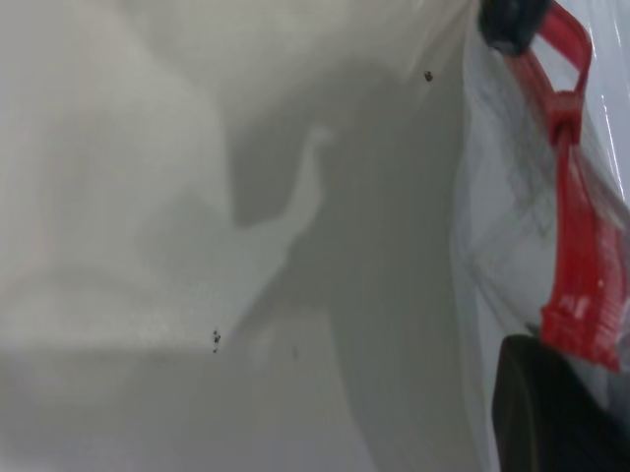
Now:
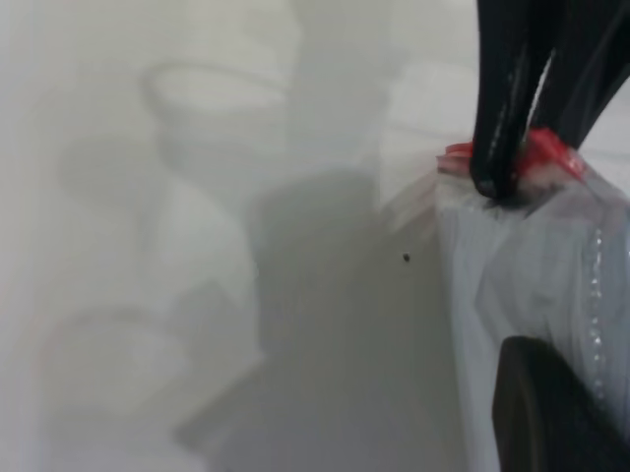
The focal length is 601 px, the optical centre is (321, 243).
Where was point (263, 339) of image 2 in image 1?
[240, 188]
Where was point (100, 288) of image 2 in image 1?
[30, 128]
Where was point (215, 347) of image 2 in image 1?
[180, 199]
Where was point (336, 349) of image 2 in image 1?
[328, 198]
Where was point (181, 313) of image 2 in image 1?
[136, 158]
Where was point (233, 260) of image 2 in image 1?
[199, 88]
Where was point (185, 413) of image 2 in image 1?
[148, 278]
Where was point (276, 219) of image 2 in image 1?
[252, 32]
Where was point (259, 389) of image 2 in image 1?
[237, 248]
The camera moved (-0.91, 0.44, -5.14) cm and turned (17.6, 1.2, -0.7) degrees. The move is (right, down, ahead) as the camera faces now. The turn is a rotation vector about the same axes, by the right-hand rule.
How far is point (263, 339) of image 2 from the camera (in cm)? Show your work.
Match in image 1: (240, 188)
Lens distortion: small
Without the rotation = (240, 188) rotated by (-17.6, -1.2, 0.7) degrees = (225, 374)
Parallax in x = 225 - 263 = -38 px
Pixels from centre = 225 - 321 = -96 px
Depth = (focal length * move right - pixels from centre * move ahead) / parallax = (601 * (-0.91) - (-96) * (-5.14)) / (-38) = (-546.91 - 493.44) / (-38) = -1040.35 / (-38) = 27.4 cm
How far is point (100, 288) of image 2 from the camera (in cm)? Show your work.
Match in image 1: (30, 128)
Lens distortion: small
Without the rotation = (30, 128) rotated by (-17.6, -1.2, 0.7) degrees = (18, 310)
Parallax in x = 18 - 100 = -82 px
Pixels from centre = 18 - 321 = -303 px
Depth = (focal length * move right - pixels from centre * move ahead) / parallax = (601 * (-0.91) - (-303) * (-5.14)) / (-82) = (-546.91 - 1557.42) / (-82) = -2104.33 / (-82) = 25.7 cm
